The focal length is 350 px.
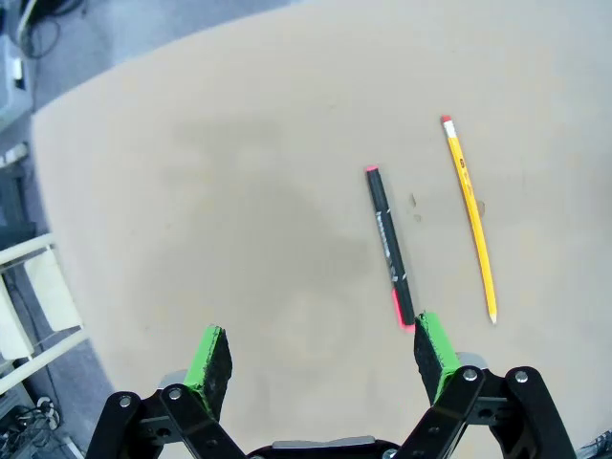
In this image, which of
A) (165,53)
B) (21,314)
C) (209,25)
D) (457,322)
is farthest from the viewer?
(21,314)

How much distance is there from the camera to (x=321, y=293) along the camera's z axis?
0.883 feet

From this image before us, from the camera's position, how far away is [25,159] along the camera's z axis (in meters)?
1.144

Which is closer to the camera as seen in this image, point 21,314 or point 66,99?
point 66,99

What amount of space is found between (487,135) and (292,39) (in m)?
0.168

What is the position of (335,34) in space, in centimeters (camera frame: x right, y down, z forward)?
(2.2, -15.0, 23.2)

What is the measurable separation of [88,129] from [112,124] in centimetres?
2.6

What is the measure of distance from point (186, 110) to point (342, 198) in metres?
0.138

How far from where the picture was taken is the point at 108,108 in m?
0.246

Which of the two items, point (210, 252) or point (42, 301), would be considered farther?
point (42, 301)

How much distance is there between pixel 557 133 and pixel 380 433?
0.325 meters

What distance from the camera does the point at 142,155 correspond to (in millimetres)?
253

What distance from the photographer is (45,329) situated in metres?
1.318

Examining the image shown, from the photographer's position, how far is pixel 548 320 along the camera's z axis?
269 mm

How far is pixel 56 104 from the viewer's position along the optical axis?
0.802ft

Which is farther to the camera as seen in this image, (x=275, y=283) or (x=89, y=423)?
(x=89, y=423)

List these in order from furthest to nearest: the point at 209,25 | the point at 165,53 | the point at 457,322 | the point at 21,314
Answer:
the point at 21,314
the point at 209,25
the point at 457,322
the point at 165,53

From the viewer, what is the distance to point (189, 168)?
254 millimetres

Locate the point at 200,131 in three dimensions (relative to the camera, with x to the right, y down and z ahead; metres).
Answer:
(-0.080, -0.078, 0.248)

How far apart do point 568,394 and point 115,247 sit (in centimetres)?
50.3

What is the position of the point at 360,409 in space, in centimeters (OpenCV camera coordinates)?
(5.1, 16.3, 29.1)

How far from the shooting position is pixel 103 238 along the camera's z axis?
0.876 feet

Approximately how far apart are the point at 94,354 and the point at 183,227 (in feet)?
4.643
